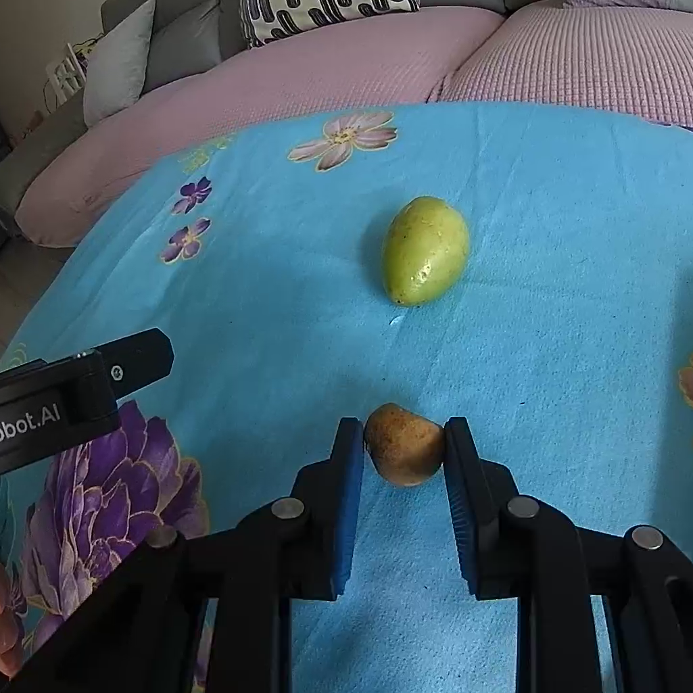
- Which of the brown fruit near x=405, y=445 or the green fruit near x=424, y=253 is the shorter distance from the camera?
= brown fruit
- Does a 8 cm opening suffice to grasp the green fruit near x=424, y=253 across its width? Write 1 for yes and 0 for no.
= 1
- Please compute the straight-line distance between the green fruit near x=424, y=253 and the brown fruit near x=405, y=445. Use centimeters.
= 8.1
